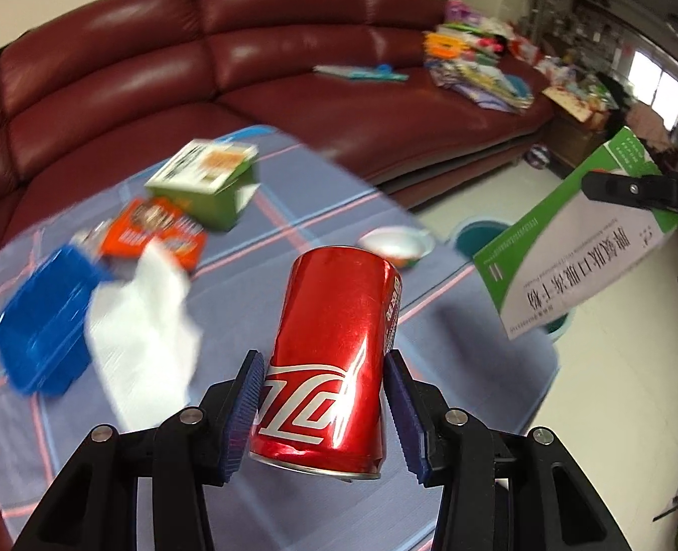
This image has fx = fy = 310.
- The surface at (453,72) is further than the green box at (205,177) by how much? Answer in millimeters. Roughly is fine. Return JSON.
- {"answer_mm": 649}
- am i right that the small white bowl at (398,245) is further from camera than the dark red leather sofa at (229,57)
Return JSON.
- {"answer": false}
- Estimate how far from the lens the red cola can at (335,358) is. Answer in millimeters. Roughly is fine. Return JSON.
- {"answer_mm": 104}
- Is the separation between the orange snack packet at (149,230) and the camera under 700 mm? Return JSON.
- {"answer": true}
- Is the carton at (576,253) nearer to the point the photo was taken from than the white tissue at (139,327)? Return JSON.
- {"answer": true}
- Determine whether the surface at (400,348) is positioned farther from the camera than the surface at (371,275). Return JSON.
- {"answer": true}
